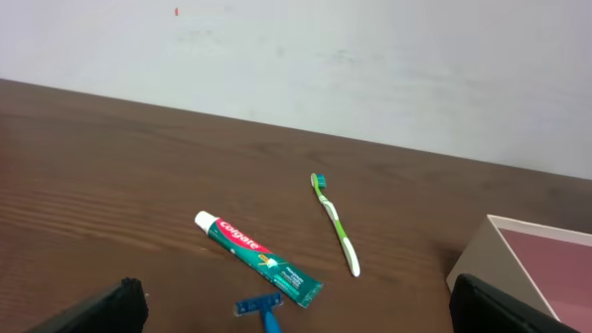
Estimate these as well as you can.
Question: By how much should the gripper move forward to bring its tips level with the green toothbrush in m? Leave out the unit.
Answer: 0.335

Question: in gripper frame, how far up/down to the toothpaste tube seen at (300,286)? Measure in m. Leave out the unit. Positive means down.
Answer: +0.144

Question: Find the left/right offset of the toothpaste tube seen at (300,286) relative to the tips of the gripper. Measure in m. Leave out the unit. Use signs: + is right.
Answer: +0.009

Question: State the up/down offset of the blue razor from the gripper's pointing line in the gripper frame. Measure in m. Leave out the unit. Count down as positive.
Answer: +0.149

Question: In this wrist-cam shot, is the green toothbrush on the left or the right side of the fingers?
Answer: right

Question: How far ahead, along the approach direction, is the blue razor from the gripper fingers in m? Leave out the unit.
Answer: 0.133

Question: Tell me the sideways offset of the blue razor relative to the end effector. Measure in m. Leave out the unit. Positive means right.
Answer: -0.026

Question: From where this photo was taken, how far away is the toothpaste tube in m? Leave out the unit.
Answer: 0.292

